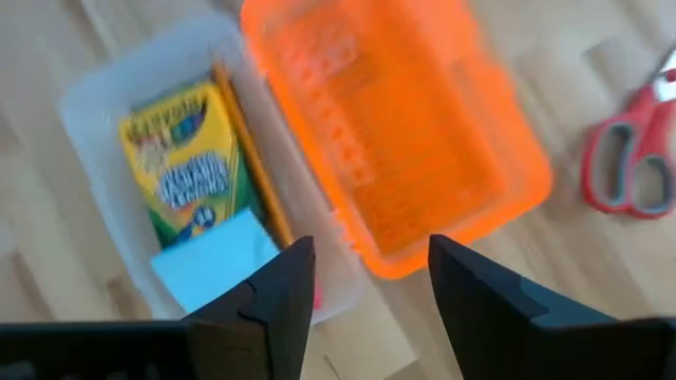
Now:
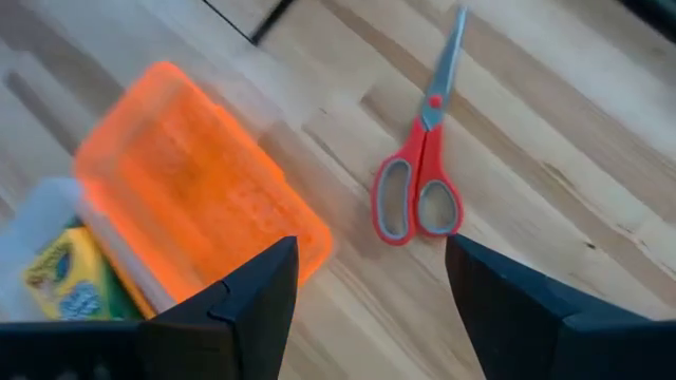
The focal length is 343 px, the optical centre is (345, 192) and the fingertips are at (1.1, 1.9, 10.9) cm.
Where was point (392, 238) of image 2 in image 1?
[603, 203]
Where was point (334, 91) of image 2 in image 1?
[559, 35]
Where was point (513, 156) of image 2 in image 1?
out of view
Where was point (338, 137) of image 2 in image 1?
[552, 83]
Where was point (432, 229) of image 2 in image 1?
[640, 207]
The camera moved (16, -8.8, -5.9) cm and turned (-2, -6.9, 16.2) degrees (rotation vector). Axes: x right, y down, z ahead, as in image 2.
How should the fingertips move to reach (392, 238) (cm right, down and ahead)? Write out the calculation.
Match in image 1: (603, 203)
Lens distortion: small
Corrected for the turn = (603, 203) rotated by (2, 6.9, -16.2) degrees = (665, 105)
Shift in x = 665 - 392 = 273 px
Pixels from centre = 665 - 345 = 320 px
Depth = (focal length * move right - pixels from centre * move ahead) / shift = (343 * 16 - 320 * (-5.9)) / 273 = (5488 - (-1888)) / 273 = 7376 / 273 = 27.0 cm
Right of the camera = (x - centre x) * depth / focal length = (392 - 345) * 27.0 / 343 = 3.7 cm
Down from the camera = (y - centre y) * depth / focal length = (238 - 192) * 27.0 / 343 = 3.6 cm
From the fingertips = (right, down, depth) - fingertips = (3.7, 3.6, 27.0) - (1.1, 1.9, 10.9) = (2.6, 1.7, 16.1) cm
Between the fingers? no
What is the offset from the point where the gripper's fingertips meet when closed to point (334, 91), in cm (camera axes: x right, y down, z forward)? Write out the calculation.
Match in image 1: (559, 35)
Lens distortion: small
Corrected for the turn = (559, 35) rotated by (2, 6.9, -16.2) degrees = (564, -59)
Shift in x = 564 - 334 = 230 px
Pixels from centre = 564 - 345 = 219 px
Depth = (focal length * move right - pixels from centre * move ahead) / shift = (343 * 16 - 219 * (-5.9)) / 230 = (5488 - (-1292.1)) / 230 = 6780.1 / 230 = 29.5 cm
Right of the camera = (x - centre x) * depth / focal length = (334 - 345) * 29.5 / 343 = -0.9 cm
Down from the camera = (y - centre y) * depth / focal length = (91 - 192) * 29.5 / 343 = -8.7 cm
From the fingertips = (right, down, depth) - fingertips = (-0.9, -8.7, 29.5) - (1.1, 1.9, 10.9) = (-2.0, -10.6, 18.6) cm
Between the fingers? no
